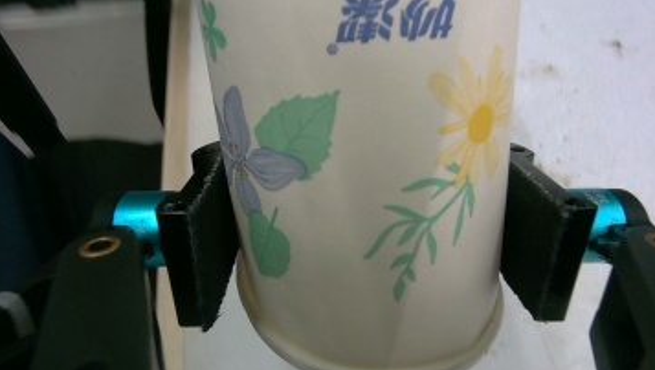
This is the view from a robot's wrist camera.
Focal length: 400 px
Which object has the greater depth, point (437, 169) or point (177, 136)?
point (177, 136)
From this vantage point, how far off is point (345, 200)?
0.070m
Not the pixel distance, the real one: how far is the paper cup located at (351, 152) from point (24, 193)?
0.289m
Please compare the paper cup located at (351, 152) and point (24, 193) and say which is nearer to the camera.
the paper cup located at (351, 152)
